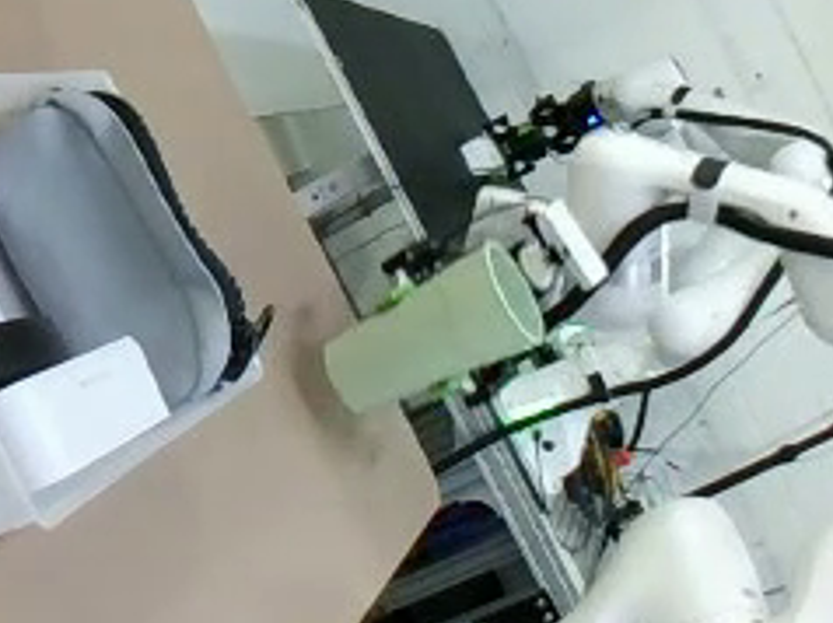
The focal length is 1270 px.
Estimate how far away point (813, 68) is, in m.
2.635
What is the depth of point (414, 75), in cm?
238.1
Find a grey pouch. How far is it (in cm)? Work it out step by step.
Pixel: (110, 260)
Endpoints: (26, 113), (202, 395)
Span in pixels = sqrt((202 - 26)^2 + (395 - 113)^2) = 332 px
True span ≈ 18.4 cm
Depth = focal length * true span / span in pixels = 1270 * 18.4 / 332 = 70.4 cm
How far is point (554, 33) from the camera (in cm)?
286.3
